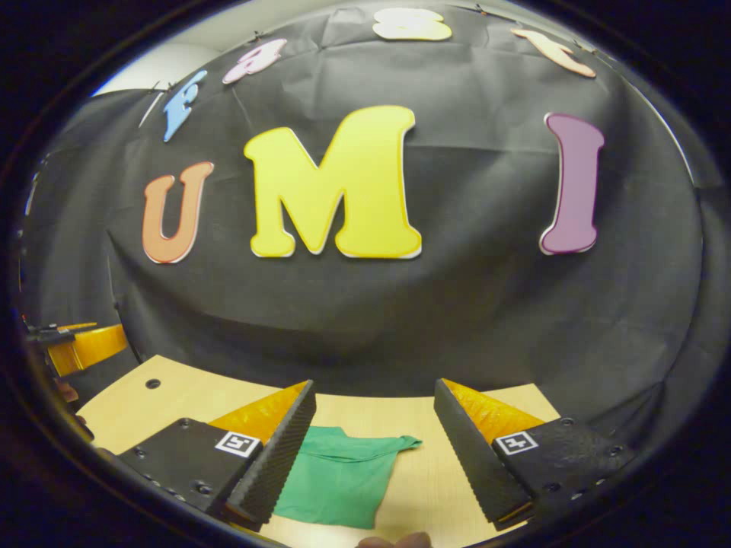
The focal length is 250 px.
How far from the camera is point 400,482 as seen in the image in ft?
0.77

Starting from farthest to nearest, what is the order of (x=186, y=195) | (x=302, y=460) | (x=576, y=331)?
(x=186, y=195)
(x=576, y=331)
(x=302, y=460)

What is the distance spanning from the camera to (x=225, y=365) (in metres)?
0.57

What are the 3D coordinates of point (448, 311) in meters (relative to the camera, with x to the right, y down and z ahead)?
(0.145, 0.072, 0.415)

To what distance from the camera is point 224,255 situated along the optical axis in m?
0.48

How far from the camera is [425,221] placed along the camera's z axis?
0.38 meters

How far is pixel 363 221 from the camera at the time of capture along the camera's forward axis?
0.40 meters

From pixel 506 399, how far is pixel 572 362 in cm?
18.7

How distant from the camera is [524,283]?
371 mm

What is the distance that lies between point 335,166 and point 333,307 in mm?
283

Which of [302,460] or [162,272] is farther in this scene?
[162,272]

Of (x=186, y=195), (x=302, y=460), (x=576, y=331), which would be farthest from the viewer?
(x=186, y=195)

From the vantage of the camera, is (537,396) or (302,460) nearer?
(302,460)

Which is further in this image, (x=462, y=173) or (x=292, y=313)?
(x=292, y=313)

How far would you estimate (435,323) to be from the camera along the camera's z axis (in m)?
0.43

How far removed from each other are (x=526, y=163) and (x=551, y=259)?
0.615 feet

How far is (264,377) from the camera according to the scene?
21.54 inches

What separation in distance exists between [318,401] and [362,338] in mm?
195

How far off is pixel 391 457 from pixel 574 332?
0.44 meters

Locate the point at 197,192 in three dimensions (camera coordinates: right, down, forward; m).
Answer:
(-0.395, -0.231, 0.468)

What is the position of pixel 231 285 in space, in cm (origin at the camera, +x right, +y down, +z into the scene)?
(-29.3, 2.2, 49.5)

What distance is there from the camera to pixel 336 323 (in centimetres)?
46.0

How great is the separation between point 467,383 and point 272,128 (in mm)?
719
